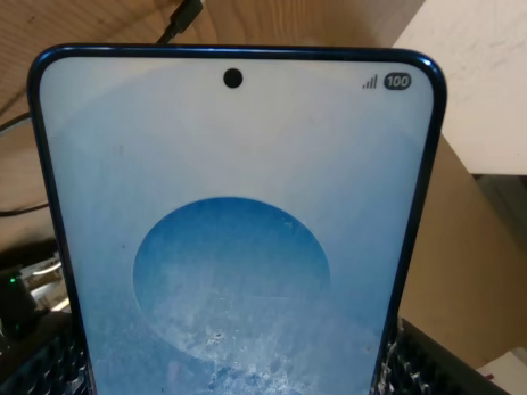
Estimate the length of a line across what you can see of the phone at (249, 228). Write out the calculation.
True size ~ 7.3 cm
Edges: (54, 226), (415, 230)
Size in the image = sqrt((415 - 54)**2 + (230 - 226)**2) = 361 px
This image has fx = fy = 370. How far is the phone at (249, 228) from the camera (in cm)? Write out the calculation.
Distance from the camera = focal length * true size / size in the image = 370 * 7.3 / 361 = 7.5 cm
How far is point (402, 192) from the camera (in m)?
0.070
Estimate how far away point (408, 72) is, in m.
0.062
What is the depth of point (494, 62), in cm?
57.1
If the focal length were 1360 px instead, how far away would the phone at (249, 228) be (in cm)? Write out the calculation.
Distance from the camera = focal length * true size / size in the image = 1360 * 7.3 / 361 = 27.5 cm
